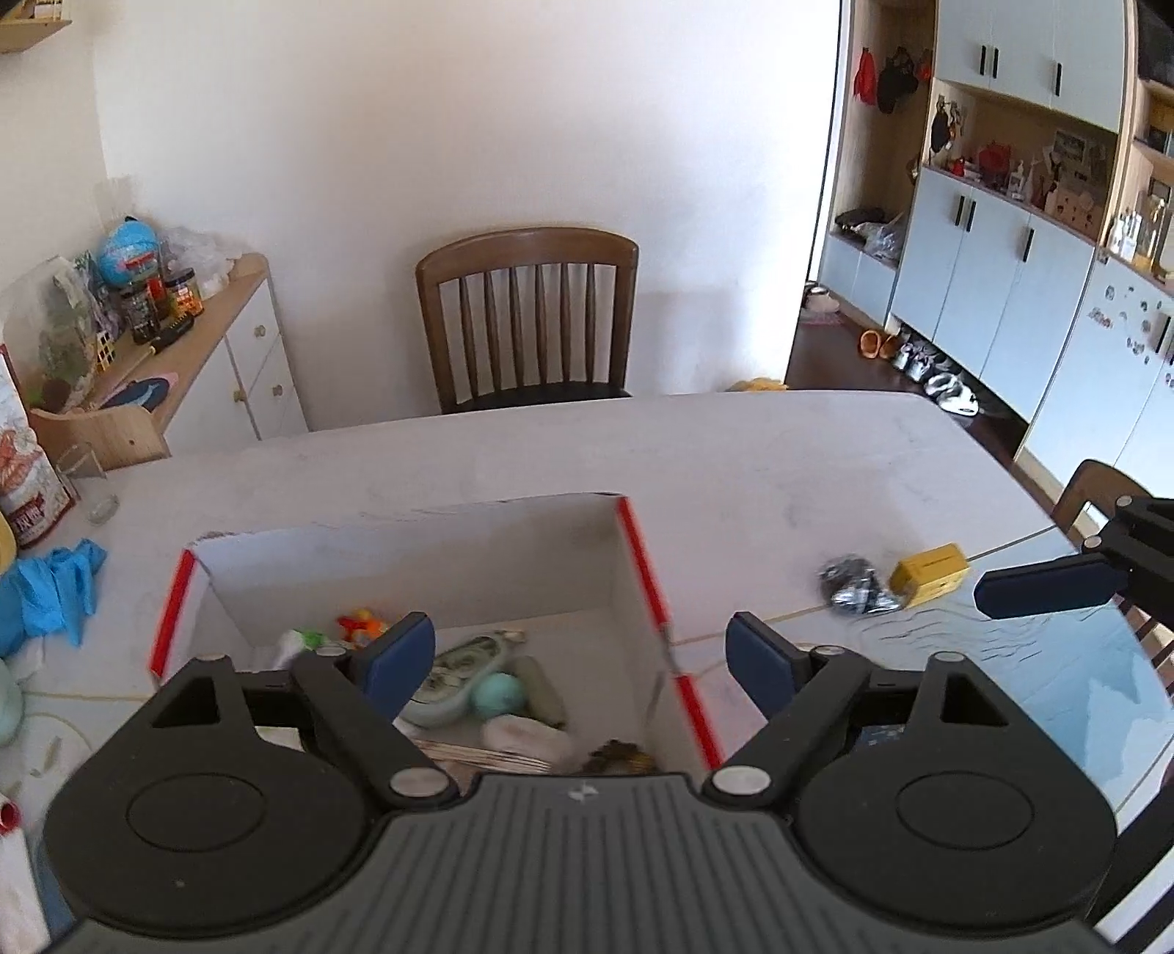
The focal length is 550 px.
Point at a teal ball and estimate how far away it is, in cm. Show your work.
Location: (497, 694)
Endpoints: (472, 699), (524, 689)
Size in pixels = √((524 − 472)² + (699 − 689)²) = 53 px
Physical size ≈ 3.1 cm
Depth = focal length × physical size ÷ size in pixels = 550 × 3.1 ÷ 53 = 32.2 cm
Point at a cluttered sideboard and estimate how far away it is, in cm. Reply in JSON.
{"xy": [221, 351], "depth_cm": 71.2}
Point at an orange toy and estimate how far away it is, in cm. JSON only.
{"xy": [359, 625], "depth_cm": 33.3}
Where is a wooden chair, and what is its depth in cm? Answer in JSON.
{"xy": [530, 316], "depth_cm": 114.1}
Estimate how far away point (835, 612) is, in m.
0.39
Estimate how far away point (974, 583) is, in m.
0.40
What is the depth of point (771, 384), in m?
1.47
